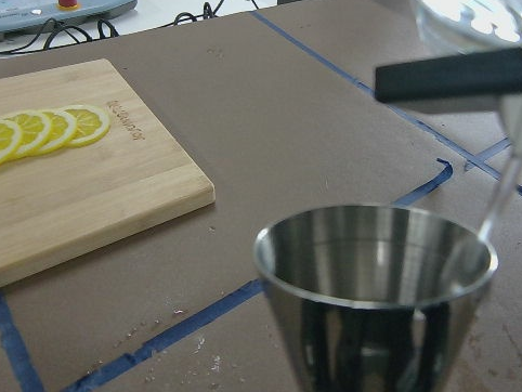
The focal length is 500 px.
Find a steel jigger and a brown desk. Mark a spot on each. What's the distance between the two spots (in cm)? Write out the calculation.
Steel jigger: pixel (374, 306), depth ≈ 14.6 cm
Brown desk: pixel (287, 120), depth ≈ 51.1 cm
Gap in the image plane ≈ 8.1 cm
Depth gap = 51.1 − 14.6 = 36.5 cm
Distance = √(gap in the image plane² + depth gap²) = √(8.1² + 36.5²) = 37.4 cm
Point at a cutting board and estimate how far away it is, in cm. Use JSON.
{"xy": [72, 197], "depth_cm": 36.8}
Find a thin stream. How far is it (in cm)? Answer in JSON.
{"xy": [510, 170], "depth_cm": 47.0}
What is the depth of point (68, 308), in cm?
31.5
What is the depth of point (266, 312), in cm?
32.9
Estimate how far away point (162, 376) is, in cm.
28.7
